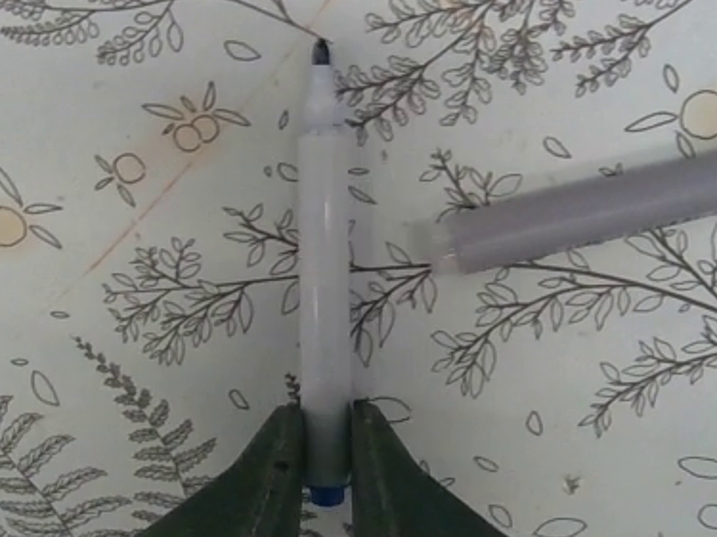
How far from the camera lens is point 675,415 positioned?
0.15 m

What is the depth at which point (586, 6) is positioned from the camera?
0.459 ft

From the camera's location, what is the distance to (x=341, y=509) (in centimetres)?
15.3

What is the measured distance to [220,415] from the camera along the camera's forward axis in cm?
15.0

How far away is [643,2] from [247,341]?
0.10 m

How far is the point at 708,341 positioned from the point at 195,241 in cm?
10.2

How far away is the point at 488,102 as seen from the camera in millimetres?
142

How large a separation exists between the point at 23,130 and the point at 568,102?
0.336 feet

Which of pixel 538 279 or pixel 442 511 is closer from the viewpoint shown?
pixel 442 511

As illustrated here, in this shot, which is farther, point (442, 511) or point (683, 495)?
point (683, 495)

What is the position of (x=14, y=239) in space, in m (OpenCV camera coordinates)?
(-0.067, -0.006, 0.145)

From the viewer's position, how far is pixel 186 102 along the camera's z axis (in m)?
0.14

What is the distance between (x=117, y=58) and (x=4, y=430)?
7.8 cm

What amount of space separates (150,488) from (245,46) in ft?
0.30

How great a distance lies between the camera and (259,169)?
0.14 m

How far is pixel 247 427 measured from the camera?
0.15 meters

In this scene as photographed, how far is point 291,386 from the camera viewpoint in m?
0.15

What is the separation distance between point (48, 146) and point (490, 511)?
11.4cm

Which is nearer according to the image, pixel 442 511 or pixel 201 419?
pixel 442 511

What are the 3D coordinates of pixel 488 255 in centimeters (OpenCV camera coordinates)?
(2.3, -0.2, 13.8)

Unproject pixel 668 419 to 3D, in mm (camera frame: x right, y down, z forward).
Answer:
(62, 30, 151)
